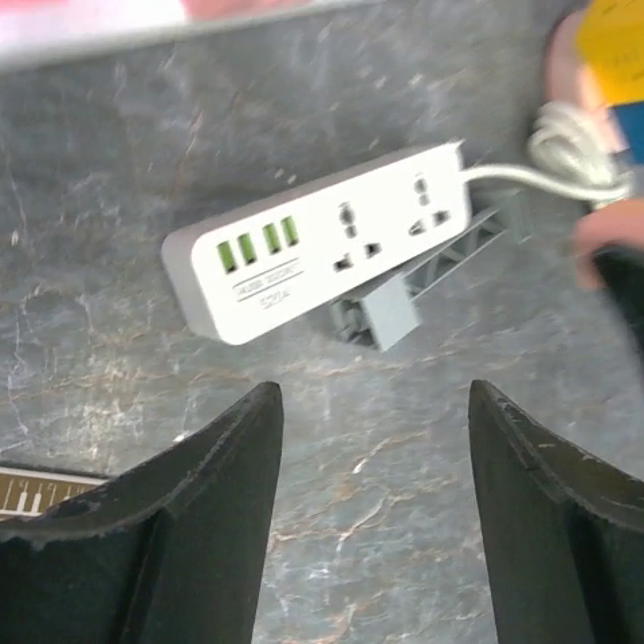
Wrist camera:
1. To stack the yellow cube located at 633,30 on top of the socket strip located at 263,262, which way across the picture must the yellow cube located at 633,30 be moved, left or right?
Left.
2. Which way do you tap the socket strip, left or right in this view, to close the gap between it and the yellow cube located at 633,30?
Right.
